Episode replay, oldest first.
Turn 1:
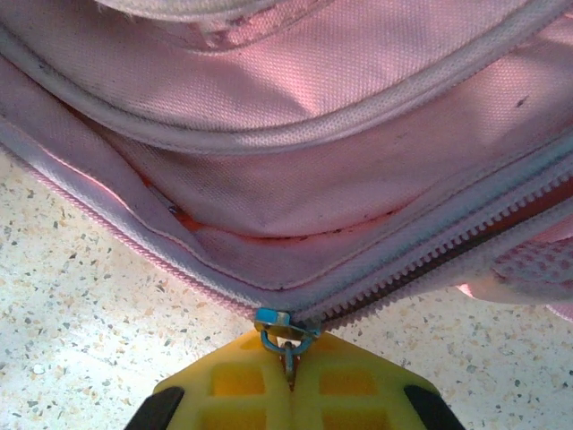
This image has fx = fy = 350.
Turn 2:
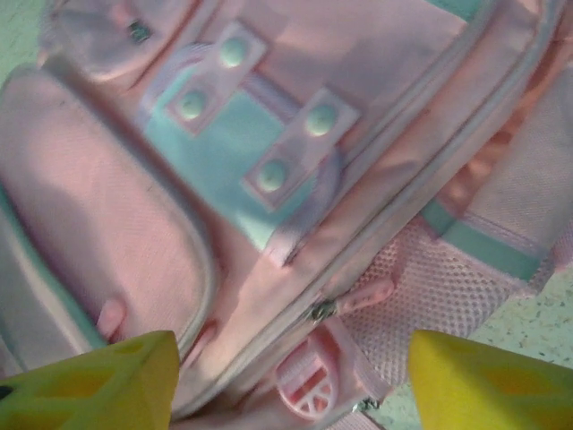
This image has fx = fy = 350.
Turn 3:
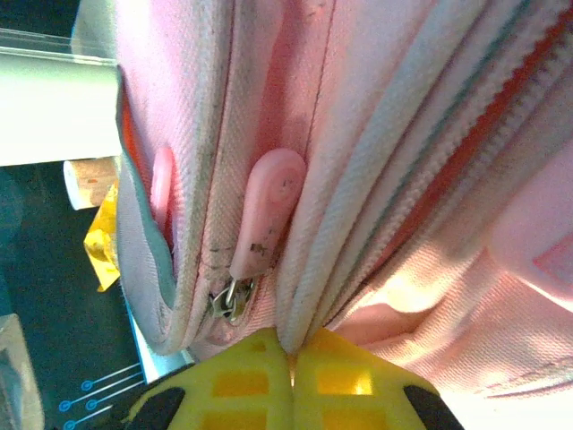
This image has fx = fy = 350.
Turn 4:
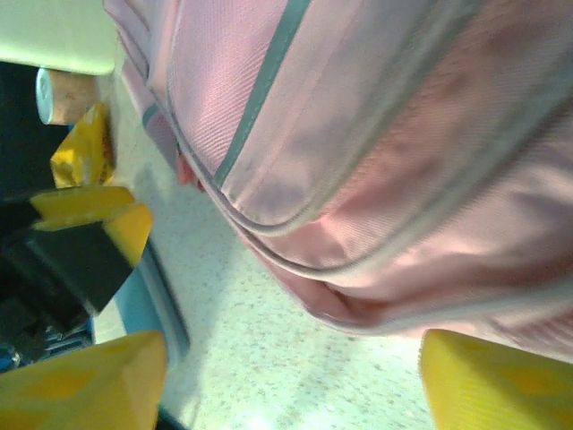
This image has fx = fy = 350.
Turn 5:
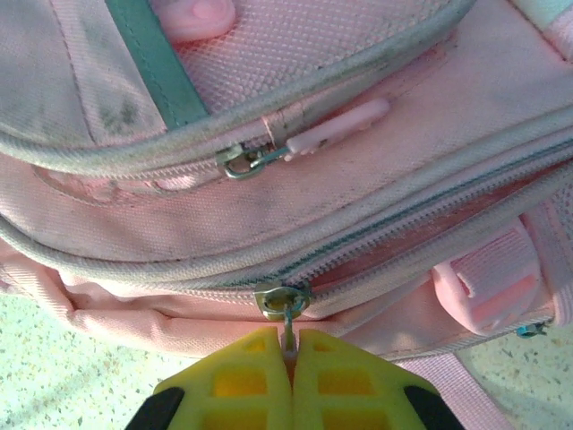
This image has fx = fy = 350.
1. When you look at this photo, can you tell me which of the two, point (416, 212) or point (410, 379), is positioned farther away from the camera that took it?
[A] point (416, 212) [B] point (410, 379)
A
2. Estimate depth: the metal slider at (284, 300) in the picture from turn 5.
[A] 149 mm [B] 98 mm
B
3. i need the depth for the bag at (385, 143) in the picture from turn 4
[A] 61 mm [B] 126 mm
B
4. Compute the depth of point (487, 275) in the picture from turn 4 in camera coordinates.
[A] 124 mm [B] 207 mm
A
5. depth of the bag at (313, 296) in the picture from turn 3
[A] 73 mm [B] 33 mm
A
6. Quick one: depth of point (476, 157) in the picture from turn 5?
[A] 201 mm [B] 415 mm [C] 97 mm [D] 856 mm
C
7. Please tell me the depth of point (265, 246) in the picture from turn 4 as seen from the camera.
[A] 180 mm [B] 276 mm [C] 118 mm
A
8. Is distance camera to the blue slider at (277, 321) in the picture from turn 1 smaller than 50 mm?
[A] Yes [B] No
B
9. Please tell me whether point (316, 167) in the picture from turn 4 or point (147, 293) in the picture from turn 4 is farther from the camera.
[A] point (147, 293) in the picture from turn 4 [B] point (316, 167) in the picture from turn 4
A
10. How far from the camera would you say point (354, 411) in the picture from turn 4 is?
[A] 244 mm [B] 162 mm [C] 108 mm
A
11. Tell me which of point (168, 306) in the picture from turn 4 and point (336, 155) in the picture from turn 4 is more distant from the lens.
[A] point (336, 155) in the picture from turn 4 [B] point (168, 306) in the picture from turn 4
B
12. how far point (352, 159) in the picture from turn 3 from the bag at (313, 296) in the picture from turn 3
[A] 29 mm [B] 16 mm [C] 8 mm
A
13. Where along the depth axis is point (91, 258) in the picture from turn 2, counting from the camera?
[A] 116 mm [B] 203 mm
B
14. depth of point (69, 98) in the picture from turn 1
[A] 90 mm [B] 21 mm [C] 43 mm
A
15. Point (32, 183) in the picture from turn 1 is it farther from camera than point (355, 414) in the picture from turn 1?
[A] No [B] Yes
B
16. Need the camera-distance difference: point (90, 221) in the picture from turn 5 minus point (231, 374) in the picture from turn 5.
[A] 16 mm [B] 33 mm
B
